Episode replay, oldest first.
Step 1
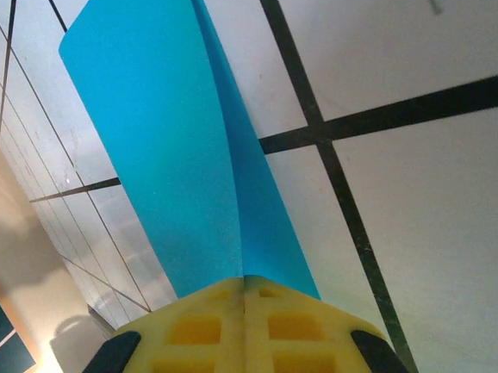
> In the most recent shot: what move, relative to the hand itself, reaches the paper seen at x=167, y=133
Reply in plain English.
Relative to the jaws and in their own frame, the paper seen at x=167, y=133 is 2.3 centimeters left, 3.6 centimeters up and 3.1 centimeters forward.
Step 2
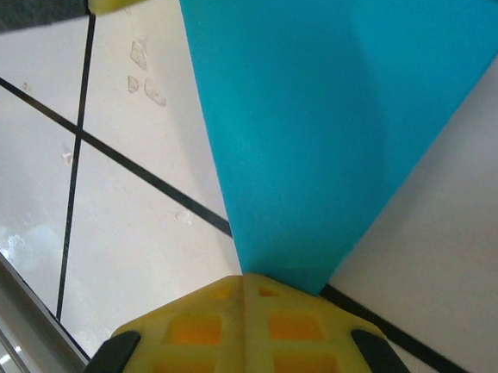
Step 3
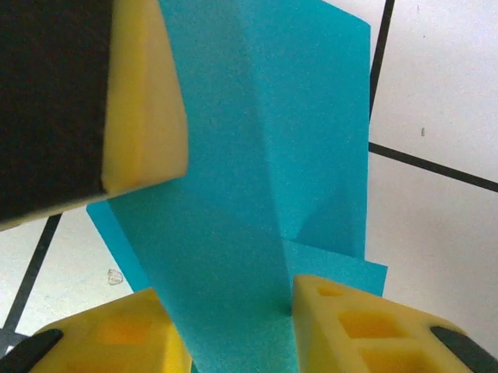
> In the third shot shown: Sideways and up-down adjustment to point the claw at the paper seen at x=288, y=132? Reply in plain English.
For a straight-on approach to the paper seen at x=288, y=132, shift the end effector 1.7 centimeters right and 2.8 centimeters up.
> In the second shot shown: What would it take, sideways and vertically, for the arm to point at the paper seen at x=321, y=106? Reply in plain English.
To face the paper seen at x=321, y=106 head-on, the hand should translate 1.7 centimeters right and 5.1 centimeters up.
